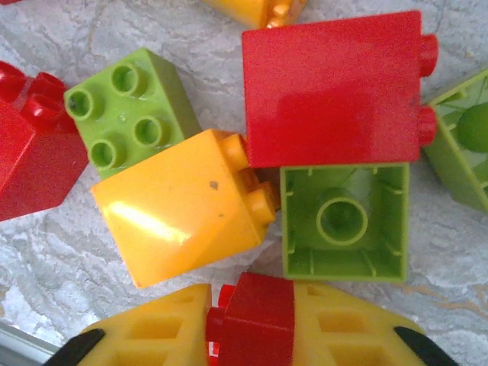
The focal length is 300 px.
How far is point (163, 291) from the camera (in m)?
0.117
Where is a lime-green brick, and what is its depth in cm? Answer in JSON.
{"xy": [131, 110], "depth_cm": 8.7}
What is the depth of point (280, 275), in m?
0.108
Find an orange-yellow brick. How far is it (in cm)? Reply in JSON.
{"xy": [191, 207], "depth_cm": 7.6}
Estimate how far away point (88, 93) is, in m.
0.086
